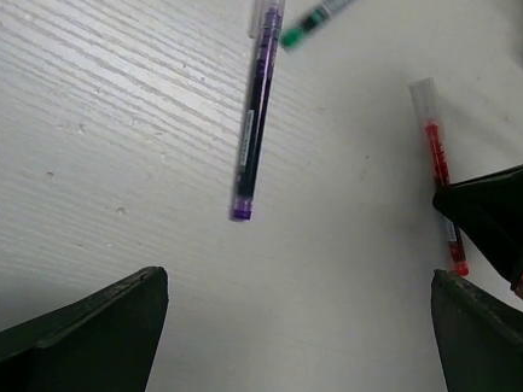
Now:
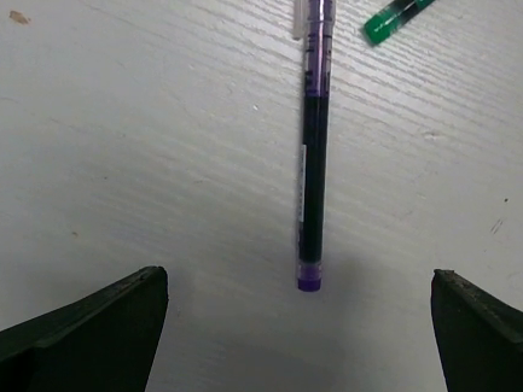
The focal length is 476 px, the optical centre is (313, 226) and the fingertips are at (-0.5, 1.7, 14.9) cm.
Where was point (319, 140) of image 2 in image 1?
[262, 107]
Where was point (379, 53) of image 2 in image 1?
[289, 56]
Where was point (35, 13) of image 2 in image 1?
out of view
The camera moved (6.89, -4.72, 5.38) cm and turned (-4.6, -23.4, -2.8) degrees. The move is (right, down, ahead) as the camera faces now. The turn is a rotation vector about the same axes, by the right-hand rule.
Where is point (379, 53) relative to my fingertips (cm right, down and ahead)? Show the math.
Match in image 1: (289, 56)
Lens distortion: small
With the camera's turn undone = (289, 56) rotated by (4.6, 23.4, 2.8) degrees = (505, 1)
Shift in x = 505 − 379 = 126 px
Pixels from centre = 505 − 313 = 192 px
Depth = (focal length × move right − pixels from centre × move ahead) / shift = (476 × 6.89 − 192 × 5.38) / 126 = (3279.64 − 1032.96) / 126 = 2246.68 / 126 = 17.8 cm
Right of the camera = (x − centre x) × depth / focal length = (379 − 313) × 17.8 / 476 = 2.5 cm
Down from the camera = (y − centre y) × depth / focal length = (53 − 226) × 17.8 / 476 = -6.5 cm
From the fingertips = (right, down, depth) − fingertips = (2.5, -6.5, 17.8) − (-0.5, 1.7, 14.9) = (3.0, -8.2, 2.9) cm
Between the fingers? no
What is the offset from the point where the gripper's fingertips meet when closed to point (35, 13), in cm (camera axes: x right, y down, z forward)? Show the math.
Match in image 1: out of view, so can't triangulate
Estimated depth ≈ 16.6 cm
Right of the camera = (x − centre x) × depth / focal length = (35 − 313) × 16.6 / 476 = -9.7 cm
Down from the camera = (y − centre y) × depth / focal length = (13 − 226) × 16.6 / 476 = -7.4 cm
From the fingertips = (right, down, depth) − fingertips = (-9.7, -7.4, 16.6) − (-0.5, 1.7, 14.9) = (-9.2, -9.1, 1.7) cm
Between the fingers? no
